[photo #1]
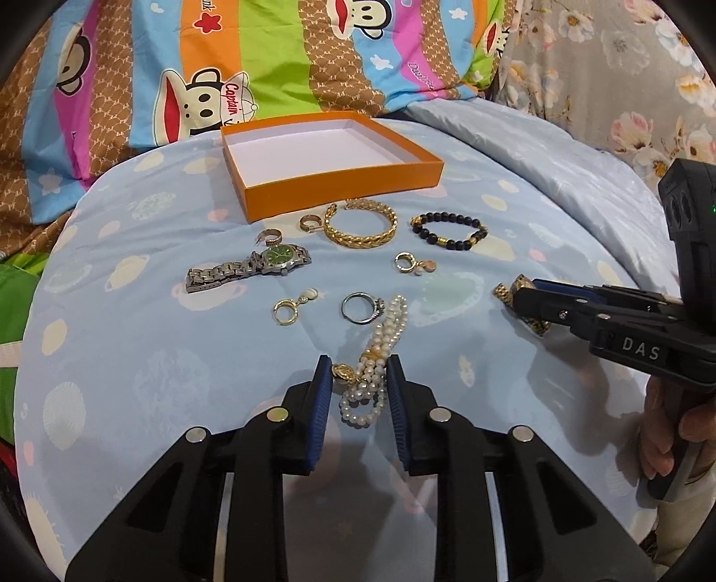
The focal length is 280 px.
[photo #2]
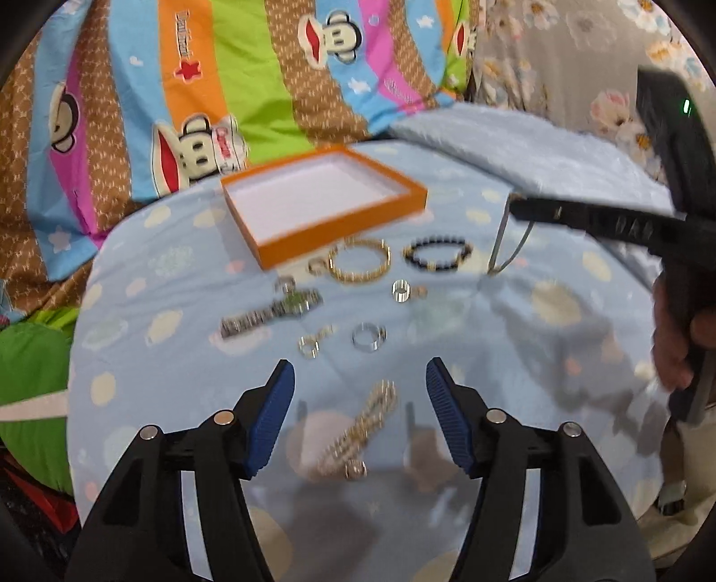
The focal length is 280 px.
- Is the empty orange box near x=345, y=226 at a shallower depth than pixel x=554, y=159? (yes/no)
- Yes
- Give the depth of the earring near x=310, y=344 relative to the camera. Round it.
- 19 cm
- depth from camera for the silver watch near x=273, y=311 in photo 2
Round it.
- 21 cm
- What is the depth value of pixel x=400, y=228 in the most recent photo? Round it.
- 29 cm
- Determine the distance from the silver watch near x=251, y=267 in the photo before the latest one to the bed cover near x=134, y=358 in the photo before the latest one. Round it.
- 10 cm
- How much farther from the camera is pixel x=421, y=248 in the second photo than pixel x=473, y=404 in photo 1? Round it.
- 14 cm
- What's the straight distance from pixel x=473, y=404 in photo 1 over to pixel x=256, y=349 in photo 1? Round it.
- 12 cm
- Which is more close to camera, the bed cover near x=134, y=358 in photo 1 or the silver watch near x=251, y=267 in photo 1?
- The bed cover
